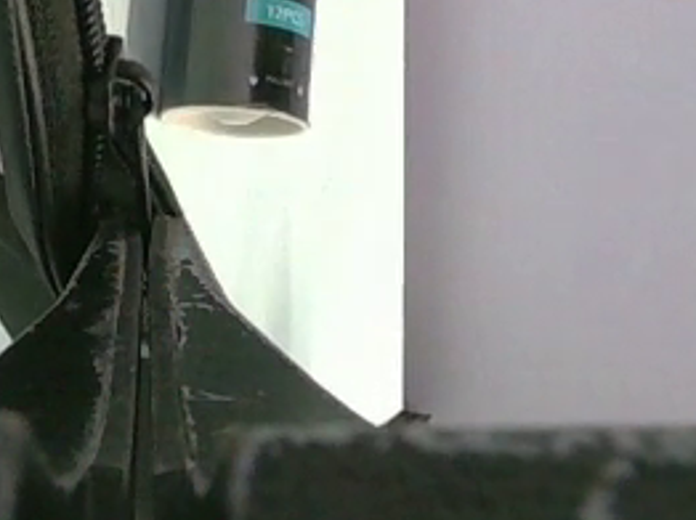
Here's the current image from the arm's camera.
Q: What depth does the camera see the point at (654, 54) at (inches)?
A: 32.4 in
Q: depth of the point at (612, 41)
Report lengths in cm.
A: 83.1 cm
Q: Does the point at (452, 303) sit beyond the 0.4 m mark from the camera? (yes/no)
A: yes
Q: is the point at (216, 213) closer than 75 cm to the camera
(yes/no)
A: yes
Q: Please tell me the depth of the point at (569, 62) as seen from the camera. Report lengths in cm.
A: 84.3 cm
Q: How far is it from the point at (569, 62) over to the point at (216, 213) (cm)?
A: 42.1 cm
